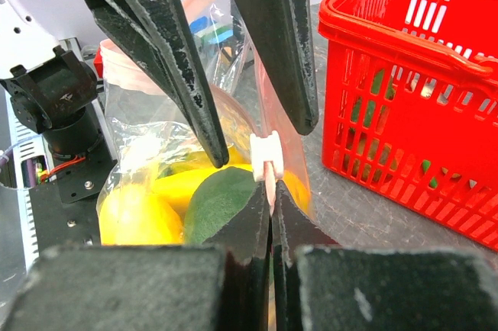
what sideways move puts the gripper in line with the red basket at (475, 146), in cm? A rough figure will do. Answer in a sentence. Seen from the wrist camera, the red basket at (475, 146) is offset from the fingertips by 19 centimeters right.
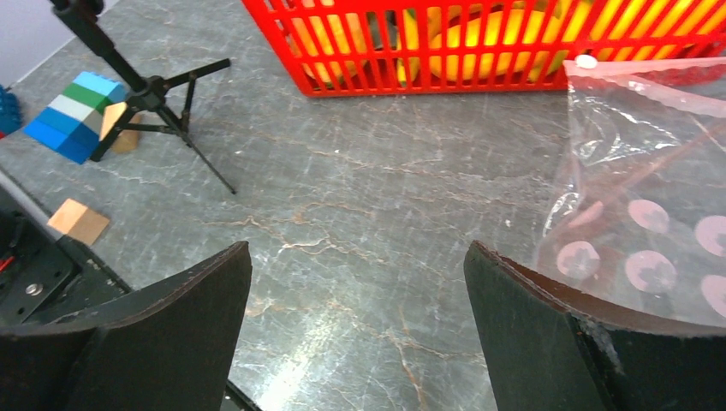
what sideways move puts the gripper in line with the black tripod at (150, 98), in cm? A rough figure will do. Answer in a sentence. Seen from the wrist camera, the black tripod at (150, 98) is offset from the fingertips by 19 centimeters left.
